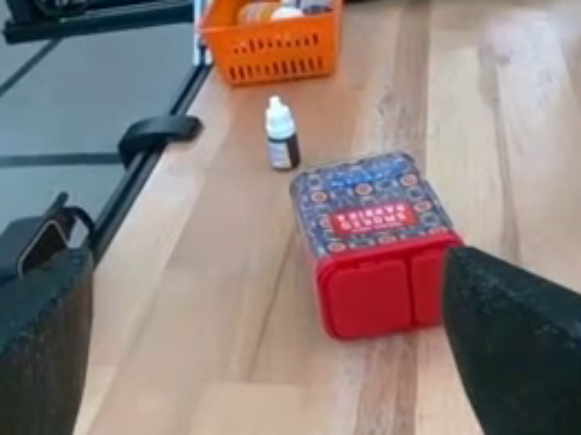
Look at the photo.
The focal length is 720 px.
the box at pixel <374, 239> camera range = 0.328 metres
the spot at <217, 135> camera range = 0.523 metres
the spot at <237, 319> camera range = 0.365 metres
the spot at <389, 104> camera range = 0.518 metres
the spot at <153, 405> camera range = 0.328 metres
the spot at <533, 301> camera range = 0.090 metres
